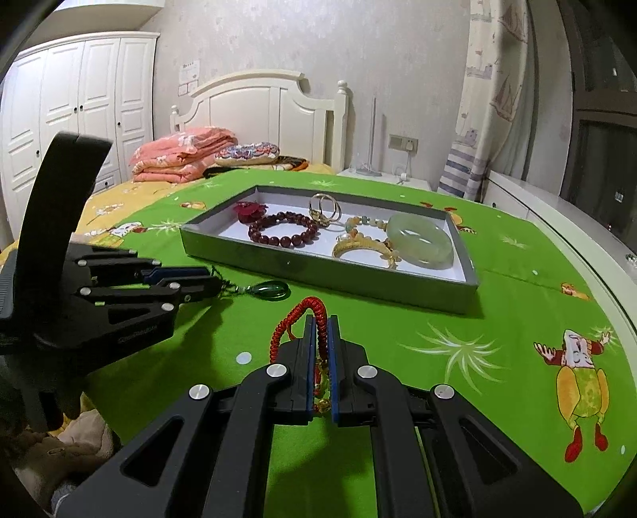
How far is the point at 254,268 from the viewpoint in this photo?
22.2cm

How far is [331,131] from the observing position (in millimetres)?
1346

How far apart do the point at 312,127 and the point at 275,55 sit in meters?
0.630

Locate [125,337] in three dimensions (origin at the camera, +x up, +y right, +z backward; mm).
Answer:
(-36, -94, -87)

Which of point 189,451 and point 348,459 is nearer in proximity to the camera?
point 189,451

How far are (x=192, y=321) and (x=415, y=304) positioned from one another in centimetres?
17.9

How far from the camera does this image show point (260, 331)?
0.167 meters

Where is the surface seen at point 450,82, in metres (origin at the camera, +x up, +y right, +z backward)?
(1.025, 0.740, -0.963)

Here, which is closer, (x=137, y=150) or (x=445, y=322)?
(x=445, y=322)

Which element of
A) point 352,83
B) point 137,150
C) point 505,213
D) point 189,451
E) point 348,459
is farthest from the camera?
point 137,150

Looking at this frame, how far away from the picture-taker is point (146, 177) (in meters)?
1.310

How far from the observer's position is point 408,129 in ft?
3.991

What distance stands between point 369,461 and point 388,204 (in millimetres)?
300

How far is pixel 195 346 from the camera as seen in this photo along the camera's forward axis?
0.149 meters

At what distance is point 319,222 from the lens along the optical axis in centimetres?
30.5

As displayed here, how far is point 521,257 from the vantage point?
269mm

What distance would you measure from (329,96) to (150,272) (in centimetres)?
152.1

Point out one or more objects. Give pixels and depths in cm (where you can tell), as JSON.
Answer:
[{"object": "green counter", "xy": [458, 319], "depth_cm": 17.7}, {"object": "red bracelet", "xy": [312, 304]}]
